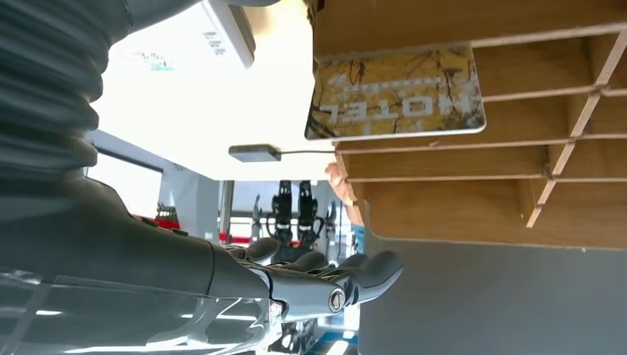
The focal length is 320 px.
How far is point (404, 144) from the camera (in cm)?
16.1
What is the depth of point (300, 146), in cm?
47.8
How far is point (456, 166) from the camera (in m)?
0.17
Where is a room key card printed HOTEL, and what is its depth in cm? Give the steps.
Location: (395, 95)
Edges: (312, 102), (479, 89)
Span in the image = √((479 − 312)² + (102 − 89)²) = 168 px
Physical span ≈ 5.7 cm
Depth = focal length × physical span / span in the image = 320 × 5.7 / 168 = 10.9 cm
